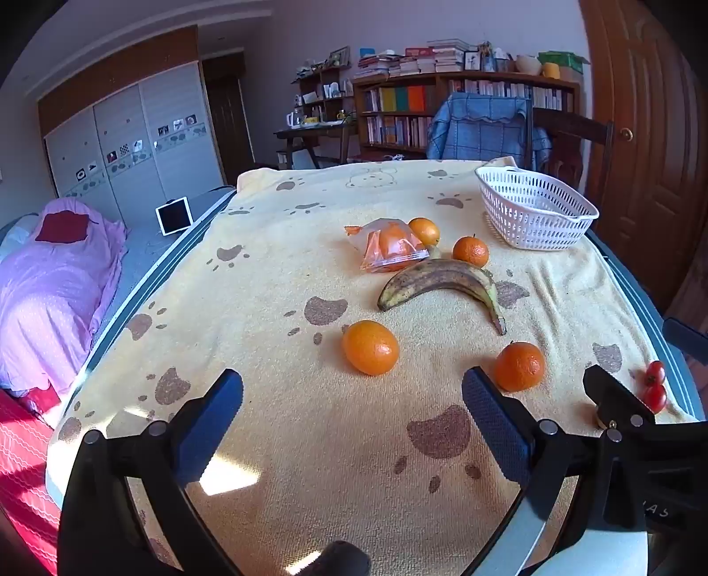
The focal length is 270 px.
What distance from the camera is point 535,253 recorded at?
29.5 centimetres

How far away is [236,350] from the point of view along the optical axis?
231 mm

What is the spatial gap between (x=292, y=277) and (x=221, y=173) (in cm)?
366.1

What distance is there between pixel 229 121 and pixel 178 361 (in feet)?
17.91

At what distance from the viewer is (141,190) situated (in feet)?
8.35

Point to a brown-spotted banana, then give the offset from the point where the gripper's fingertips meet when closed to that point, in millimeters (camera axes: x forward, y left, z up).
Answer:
(443,284), offset (125, -89, 43)

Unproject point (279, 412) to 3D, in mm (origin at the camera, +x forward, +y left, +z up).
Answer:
(181, 53, -88)

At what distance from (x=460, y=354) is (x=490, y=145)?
1.25m

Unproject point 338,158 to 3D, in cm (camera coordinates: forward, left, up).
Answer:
(264.4, 13.8, 141.7)

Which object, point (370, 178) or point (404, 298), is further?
point (370, 178)

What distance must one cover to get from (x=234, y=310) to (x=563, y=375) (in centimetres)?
32.6

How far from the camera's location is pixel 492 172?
35.2 cm

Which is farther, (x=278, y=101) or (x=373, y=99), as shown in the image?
(x=278, y=101)

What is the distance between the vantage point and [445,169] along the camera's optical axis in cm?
53.3

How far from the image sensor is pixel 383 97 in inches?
64.39

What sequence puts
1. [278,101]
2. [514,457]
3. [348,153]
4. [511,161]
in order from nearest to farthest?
[514,457]
[511,161]
[348,153]
[278,101]

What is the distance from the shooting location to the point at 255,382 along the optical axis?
0.665 feet

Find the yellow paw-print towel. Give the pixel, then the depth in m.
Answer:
(275,275), 0.318 m

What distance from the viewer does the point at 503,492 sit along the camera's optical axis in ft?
0.37

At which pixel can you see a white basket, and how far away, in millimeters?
(533, 213), 241 millimeters
